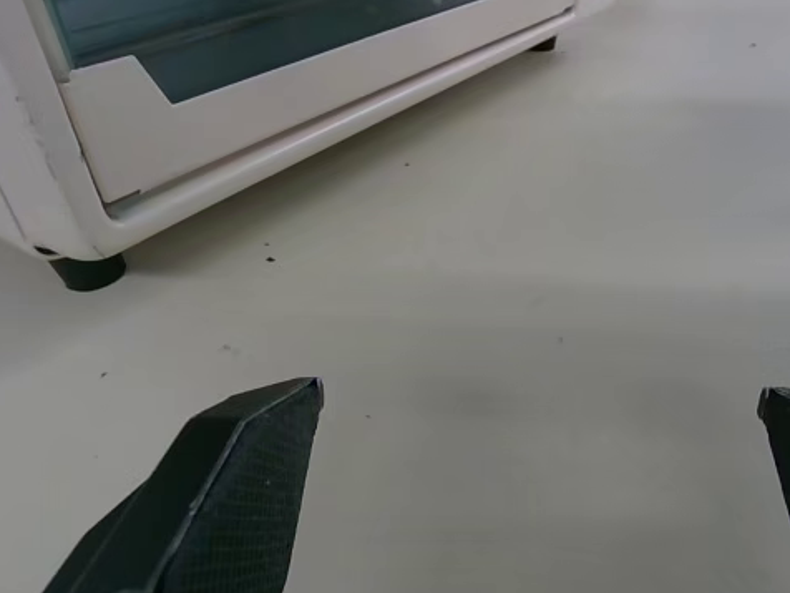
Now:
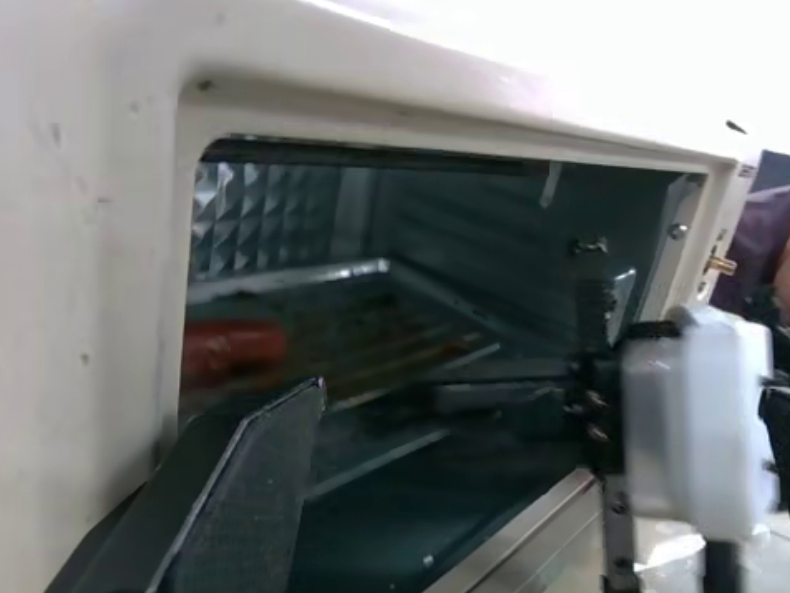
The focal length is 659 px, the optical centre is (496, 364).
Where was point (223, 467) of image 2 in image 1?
on the gripper
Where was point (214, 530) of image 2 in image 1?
on the gripper
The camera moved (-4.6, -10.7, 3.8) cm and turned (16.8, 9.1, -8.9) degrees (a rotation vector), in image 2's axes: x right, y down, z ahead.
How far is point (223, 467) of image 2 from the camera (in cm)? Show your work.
In image 1: it moves with the camera, so can't triangulate
Depth ≈ 7.0 cm
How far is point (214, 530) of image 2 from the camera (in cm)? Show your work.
In image 1: it moves with the camera, so can't triangulate
Depth ≈ 6.5 cm
